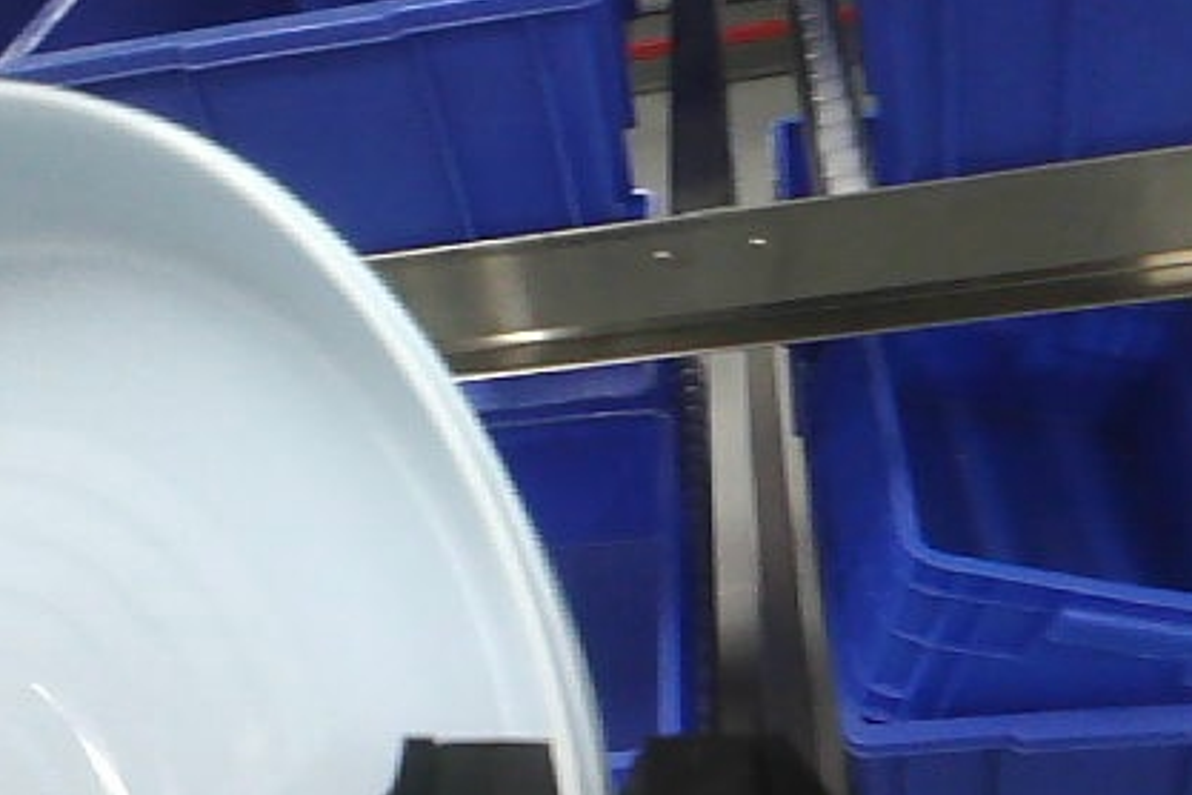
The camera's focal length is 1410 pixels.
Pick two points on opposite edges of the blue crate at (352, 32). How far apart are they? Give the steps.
True size ≈ 37.1 cm
Edge pixels: (0, 62), (618, 11)
Size in the image = √((618 − 0)² + (62 − 11)²) = 620 px
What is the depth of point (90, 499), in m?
0.170
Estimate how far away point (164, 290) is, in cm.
16.4
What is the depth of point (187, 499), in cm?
16.5
